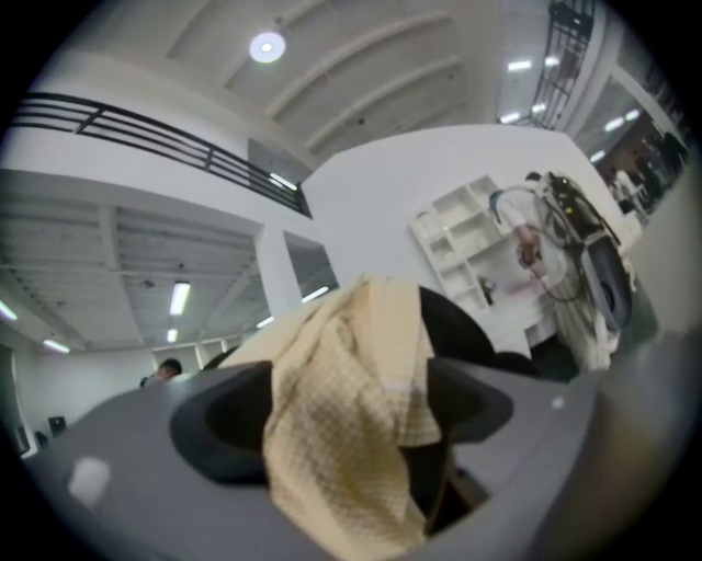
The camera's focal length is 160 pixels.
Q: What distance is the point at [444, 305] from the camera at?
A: 0.4 ft.
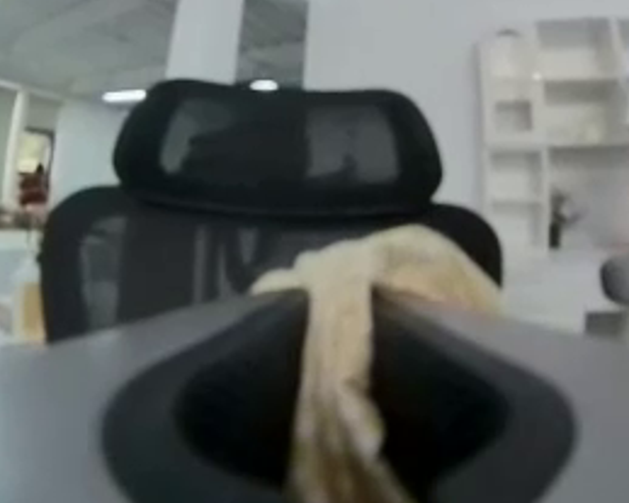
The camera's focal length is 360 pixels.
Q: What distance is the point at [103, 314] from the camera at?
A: 1.3 ft.
